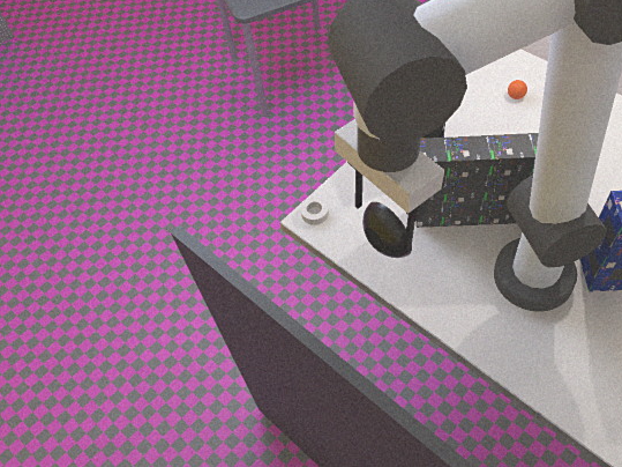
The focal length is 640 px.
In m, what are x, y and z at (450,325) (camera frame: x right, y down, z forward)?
(0.250, 0.164, 1.139)

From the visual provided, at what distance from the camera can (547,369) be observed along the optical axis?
1076 millimetres

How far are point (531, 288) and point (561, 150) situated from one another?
37.1cm

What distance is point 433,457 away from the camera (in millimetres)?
847

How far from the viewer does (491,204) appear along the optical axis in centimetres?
119.3

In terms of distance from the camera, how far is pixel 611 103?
75.9 centimetres

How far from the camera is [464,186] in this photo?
1152 millimetres

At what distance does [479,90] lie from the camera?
1.456m

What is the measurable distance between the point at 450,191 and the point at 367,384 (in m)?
0.434

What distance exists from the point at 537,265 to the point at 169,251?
1378 millimetres

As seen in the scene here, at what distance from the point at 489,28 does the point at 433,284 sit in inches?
25.65

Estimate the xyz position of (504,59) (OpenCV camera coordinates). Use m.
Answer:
(0.461, -0.413, 1.506)

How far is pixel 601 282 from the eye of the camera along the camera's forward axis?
1.119 meters

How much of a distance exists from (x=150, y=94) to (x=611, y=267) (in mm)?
2008

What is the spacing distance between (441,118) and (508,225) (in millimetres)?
650

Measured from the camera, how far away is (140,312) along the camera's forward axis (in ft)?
6.648

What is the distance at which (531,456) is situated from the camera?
1665mm

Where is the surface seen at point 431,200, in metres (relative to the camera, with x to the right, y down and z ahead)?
(0.224, -0.061, 1.189)
